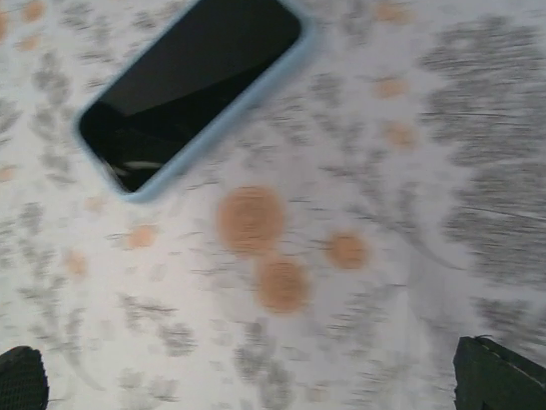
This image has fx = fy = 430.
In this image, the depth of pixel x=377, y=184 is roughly 23.0 centimetres.
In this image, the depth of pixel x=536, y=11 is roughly 23.4 centimetres.
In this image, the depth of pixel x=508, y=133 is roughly 22.3 centimetres.
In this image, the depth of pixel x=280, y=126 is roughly 24.8 centimetres.
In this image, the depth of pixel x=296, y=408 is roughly 21.3 centimetres.
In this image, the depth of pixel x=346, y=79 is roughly 24.6 centimetres.
